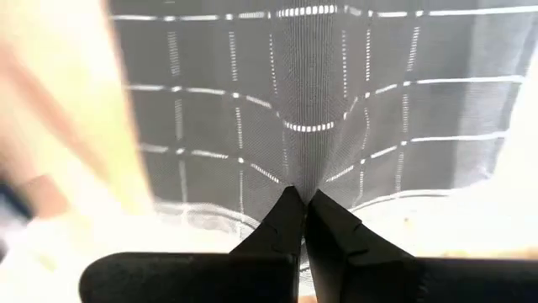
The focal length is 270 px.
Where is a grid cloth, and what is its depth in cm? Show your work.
Pixel: (361, 84)
Opposite edges: (136, 119), (508, 119)
Size in pixels = 508 − 136 = 372 px
Actual size ≈ 23.3 cm
Depth = focal length × actual size / size in pixels = 270 × 23.3 / 372 = 16.9 cm
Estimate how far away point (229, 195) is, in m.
0.193
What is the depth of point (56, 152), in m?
0.188
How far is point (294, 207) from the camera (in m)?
0.085
